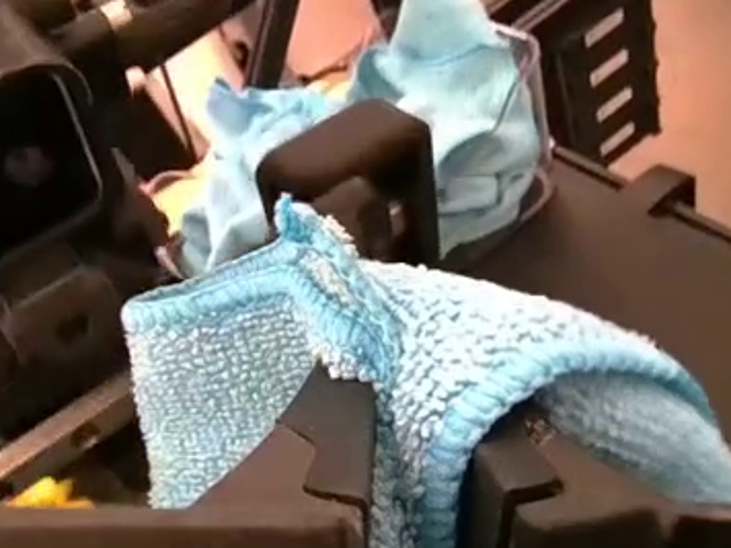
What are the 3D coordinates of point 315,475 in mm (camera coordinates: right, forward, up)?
(-5, 63, -19)

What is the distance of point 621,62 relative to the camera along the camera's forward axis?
62.6 cm

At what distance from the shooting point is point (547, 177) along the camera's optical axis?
45.7cm

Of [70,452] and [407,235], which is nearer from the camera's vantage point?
[70,452]

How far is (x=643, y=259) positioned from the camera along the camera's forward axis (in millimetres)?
400

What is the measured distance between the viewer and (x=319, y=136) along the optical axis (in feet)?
0.533

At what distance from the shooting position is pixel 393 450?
80 mm

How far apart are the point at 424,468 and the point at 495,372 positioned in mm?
14

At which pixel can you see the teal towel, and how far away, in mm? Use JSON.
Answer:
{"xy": [417, 438], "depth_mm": 78}

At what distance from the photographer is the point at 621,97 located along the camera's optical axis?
25.47 inches

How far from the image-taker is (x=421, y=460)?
0.253 ft

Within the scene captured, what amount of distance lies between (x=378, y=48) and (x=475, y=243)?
0.145 m

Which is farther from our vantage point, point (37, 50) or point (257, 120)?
point (257, 120)

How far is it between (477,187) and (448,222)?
28 mm

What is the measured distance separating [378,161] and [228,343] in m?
0.068

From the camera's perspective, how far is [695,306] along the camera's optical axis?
36.8cm

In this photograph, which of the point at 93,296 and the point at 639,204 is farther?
the point at 639,204

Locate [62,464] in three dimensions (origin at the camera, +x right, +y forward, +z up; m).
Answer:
(-0.069, 0.150, -0.044)
